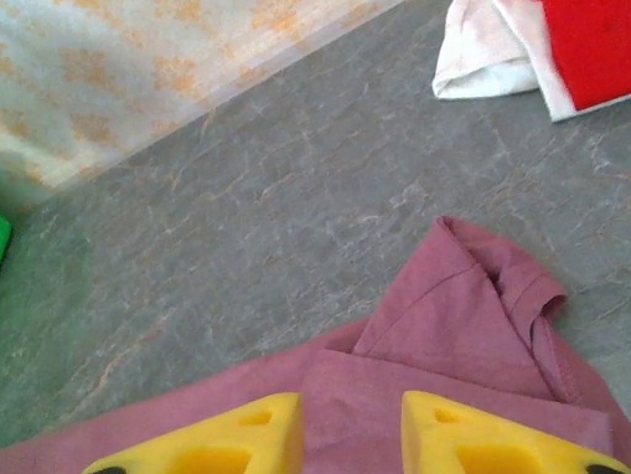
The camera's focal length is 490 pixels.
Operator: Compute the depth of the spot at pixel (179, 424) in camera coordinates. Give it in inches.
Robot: 14.4 inches
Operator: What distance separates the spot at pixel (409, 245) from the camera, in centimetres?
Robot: 32.1 centimetres
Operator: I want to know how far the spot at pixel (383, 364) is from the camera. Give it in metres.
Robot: 0.280 metres
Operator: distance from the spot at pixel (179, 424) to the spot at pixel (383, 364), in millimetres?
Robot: 177 millimetres
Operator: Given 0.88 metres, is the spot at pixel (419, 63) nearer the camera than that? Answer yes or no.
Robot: yes
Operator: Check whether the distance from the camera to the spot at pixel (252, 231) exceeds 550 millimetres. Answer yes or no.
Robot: no
